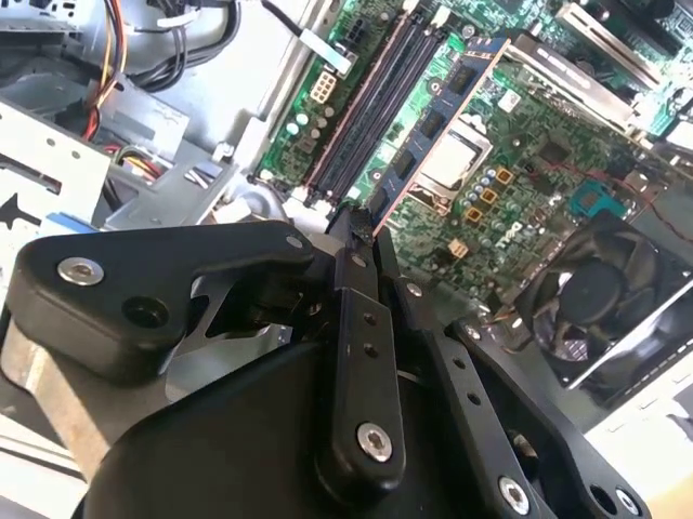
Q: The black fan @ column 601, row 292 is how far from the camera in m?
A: 0.259 m
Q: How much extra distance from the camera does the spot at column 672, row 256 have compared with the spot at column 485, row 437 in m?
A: 0.154 m
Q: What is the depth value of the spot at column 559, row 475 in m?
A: 0.081 m
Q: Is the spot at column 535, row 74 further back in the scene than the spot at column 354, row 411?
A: Yes
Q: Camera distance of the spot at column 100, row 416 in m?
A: 0.061 m
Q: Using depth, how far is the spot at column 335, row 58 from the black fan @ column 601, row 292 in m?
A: 0.221 m
